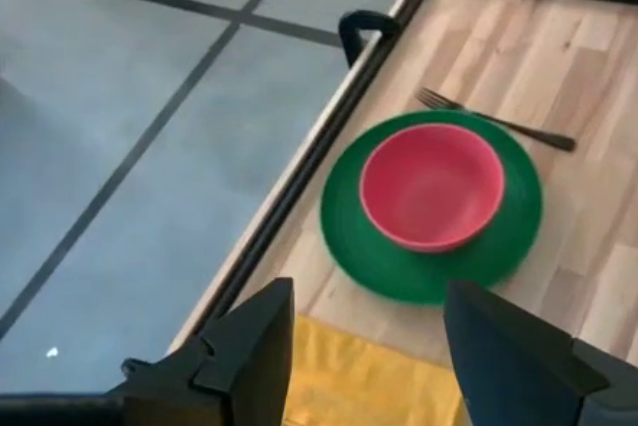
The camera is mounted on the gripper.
Check whether the width of the small round red plastic bowl is under 8cm. No.
Let me know the depth of the fork. Measure in cm. Digits only. 61.6
